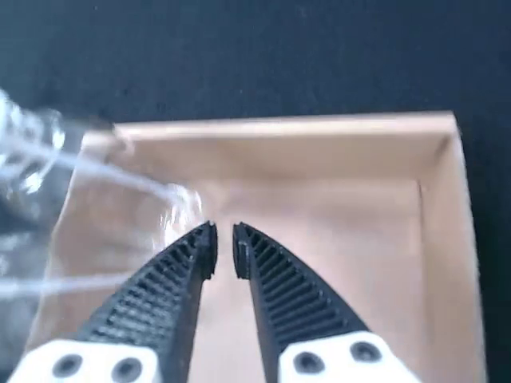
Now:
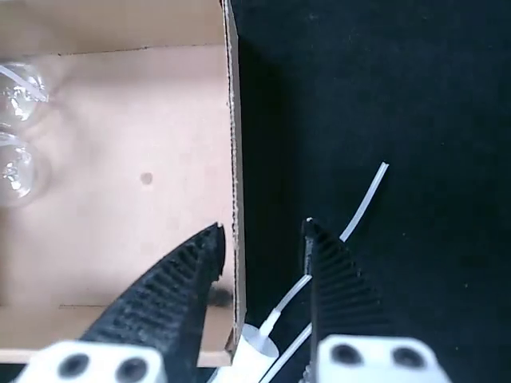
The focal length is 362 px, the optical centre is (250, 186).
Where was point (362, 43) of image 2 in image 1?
out of view
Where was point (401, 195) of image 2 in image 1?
out of view
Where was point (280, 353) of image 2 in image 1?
out of view
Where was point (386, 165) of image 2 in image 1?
out of view
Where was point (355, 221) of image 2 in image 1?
out of view
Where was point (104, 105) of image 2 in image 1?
hidden
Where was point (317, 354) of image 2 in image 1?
on the gripper
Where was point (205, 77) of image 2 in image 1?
[387, 218]
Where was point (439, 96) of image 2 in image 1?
out of view
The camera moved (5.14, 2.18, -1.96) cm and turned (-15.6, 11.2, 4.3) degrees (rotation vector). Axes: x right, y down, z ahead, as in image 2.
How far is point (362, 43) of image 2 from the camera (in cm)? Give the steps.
In image 1: out of view, so can't triangulate
Depth by eye ≈ 18.6 cm
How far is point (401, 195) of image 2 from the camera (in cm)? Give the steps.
In image 1: out of view, so can't triangulate
Depth by eye ≈ 18.2 cm
